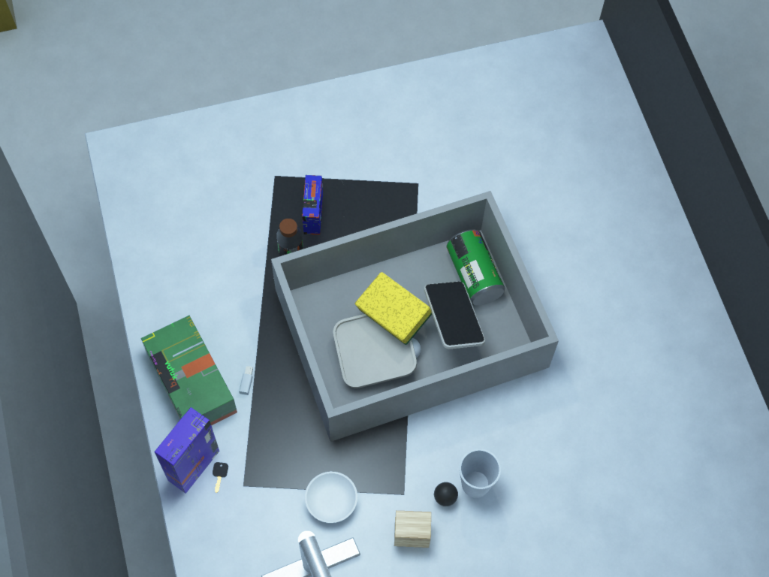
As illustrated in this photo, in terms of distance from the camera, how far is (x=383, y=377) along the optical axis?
2155 millimetres

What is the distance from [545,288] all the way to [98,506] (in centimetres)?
99.4

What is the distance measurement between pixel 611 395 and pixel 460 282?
1.062 feet

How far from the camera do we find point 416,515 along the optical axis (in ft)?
6.655

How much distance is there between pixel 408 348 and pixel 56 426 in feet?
2.088

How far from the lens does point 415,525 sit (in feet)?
6.631

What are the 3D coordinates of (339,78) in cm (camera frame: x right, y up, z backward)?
(-8.6, 40.5, -245.2)

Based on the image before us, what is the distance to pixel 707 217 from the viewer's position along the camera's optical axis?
2240 millimetres

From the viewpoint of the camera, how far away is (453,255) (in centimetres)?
223.8

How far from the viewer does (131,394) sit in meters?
2.915

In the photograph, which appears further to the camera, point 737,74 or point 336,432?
point 737,74

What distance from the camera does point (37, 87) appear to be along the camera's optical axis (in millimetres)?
3266

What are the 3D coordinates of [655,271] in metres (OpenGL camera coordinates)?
(0.487, 0.030, -2.286)

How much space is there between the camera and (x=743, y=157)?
10.533 feet

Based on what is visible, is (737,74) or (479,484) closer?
(479,484)

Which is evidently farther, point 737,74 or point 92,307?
point 737,74

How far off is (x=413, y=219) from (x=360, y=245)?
101 mm
